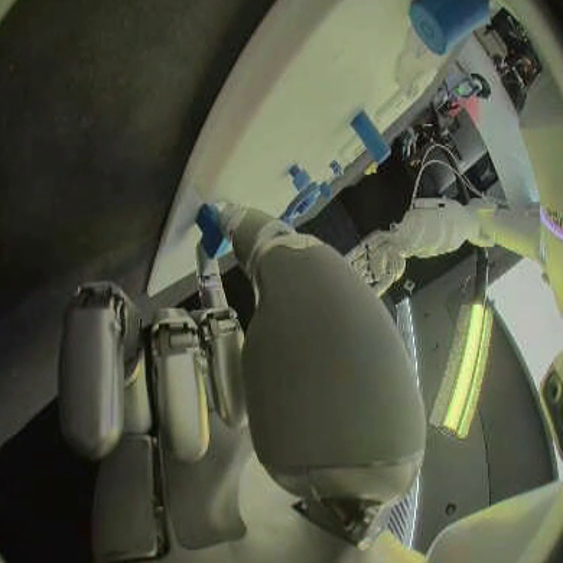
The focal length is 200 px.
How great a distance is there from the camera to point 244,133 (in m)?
0.075

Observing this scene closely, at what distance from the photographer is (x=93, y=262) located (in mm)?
77

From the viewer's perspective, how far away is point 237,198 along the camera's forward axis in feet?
0.394

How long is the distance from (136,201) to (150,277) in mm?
80

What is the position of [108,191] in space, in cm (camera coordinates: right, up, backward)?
(-7.4, 3.3, -6.0)

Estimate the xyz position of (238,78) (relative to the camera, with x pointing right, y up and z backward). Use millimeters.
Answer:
(-15, 67, -62)

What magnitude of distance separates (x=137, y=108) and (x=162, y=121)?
0.013 metres

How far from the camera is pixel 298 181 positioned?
13.7 centimetres

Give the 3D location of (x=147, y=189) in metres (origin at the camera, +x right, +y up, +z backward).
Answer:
(-0.066, 0.038, -0.079)

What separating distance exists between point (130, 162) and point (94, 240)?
41 mm

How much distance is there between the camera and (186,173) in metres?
0.090

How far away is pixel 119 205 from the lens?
0.230 feet

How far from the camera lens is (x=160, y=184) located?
0.276ft

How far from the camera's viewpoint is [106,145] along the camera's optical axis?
4.6cm

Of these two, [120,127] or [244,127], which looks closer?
[120,127]

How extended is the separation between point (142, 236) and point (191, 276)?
0.442 feet

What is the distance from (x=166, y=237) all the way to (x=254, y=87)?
0.302 ft

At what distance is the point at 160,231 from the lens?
114mm

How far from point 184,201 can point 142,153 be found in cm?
3.9
